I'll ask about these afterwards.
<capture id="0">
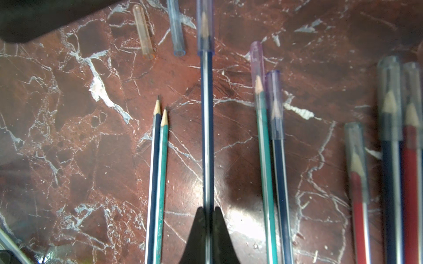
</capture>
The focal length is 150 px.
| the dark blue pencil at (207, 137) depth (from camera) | 88 mm. |
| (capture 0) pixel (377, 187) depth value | 98 mm. |
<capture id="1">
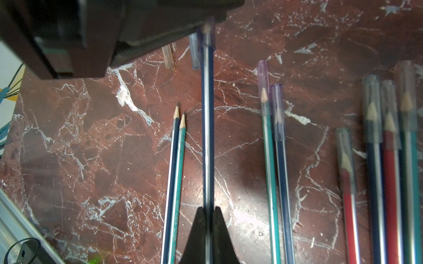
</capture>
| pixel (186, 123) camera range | 163 mm. |
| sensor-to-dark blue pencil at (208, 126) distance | 86 mm. |
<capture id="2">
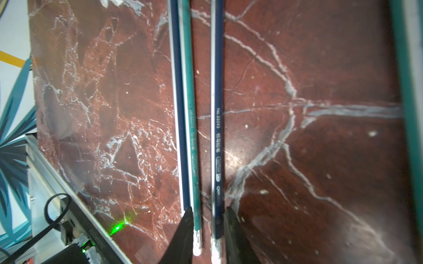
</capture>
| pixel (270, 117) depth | 79 mm. |
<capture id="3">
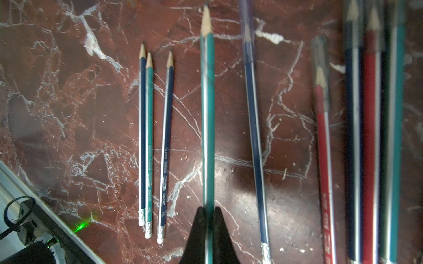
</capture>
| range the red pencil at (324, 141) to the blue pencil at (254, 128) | 47 mm. |
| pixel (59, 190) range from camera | 226 mm. |
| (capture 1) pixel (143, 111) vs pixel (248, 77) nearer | Pixel (248, 77). |
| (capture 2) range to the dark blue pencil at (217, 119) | 91 mm. |
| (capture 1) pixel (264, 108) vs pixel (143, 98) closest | Pixel (264, 108). |
